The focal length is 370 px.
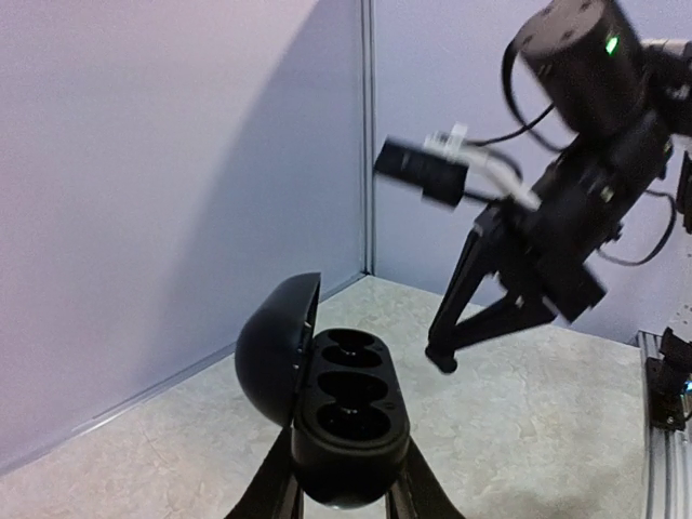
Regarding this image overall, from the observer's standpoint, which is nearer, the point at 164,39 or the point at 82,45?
the point at 82,45

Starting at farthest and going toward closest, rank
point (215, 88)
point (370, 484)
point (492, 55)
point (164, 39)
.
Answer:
point (492, 55) → point (215, 88) → point (164, 39) → point (370, 484)

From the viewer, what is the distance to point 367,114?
2.944ft

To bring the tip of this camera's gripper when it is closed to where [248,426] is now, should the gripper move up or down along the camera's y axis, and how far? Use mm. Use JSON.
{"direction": "down", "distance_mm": 197}

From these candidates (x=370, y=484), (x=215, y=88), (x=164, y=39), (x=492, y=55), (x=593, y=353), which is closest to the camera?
(x=370, y=484)

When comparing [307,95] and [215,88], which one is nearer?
[215,88]

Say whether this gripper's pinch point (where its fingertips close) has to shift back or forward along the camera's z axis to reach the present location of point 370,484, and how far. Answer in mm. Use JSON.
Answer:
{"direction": "back", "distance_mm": 32}

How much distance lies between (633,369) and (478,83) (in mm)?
675

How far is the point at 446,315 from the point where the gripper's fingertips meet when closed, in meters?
0.149

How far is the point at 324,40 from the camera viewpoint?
0.733 m

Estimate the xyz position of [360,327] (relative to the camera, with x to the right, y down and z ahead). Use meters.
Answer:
(0.036, 0.147, 0.742)

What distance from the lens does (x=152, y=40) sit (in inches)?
17.50

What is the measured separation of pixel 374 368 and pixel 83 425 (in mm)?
603

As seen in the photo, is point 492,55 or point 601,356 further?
point 492,55

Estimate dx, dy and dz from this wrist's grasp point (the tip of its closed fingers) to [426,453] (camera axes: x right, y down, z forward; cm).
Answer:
(11.0, 21.0, 33.8)

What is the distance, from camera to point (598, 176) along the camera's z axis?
0.558ft

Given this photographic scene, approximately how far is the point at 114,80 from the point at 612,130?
0.570 metres

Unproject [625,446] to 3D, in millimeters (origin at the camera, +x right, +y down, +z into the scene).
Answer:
(411, 278, 376)

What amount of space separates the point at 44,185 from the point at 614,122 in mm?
583

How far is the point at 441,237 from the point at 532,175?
276 millimetres

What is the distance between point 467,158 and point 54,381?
1.976ft

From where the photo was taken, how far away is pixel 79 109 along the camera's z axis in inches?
15.27

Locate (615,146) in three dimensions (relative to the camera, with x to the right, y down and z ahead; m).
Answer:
(0.153, -0.061, 0.162)

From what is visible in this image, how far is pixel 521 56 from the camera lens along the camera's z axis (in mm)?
159

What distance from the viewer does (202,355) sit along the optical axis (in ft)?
2.119

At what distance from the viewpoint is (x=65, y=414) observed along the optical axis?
1.409 feet

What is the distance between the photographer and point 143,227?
511mm
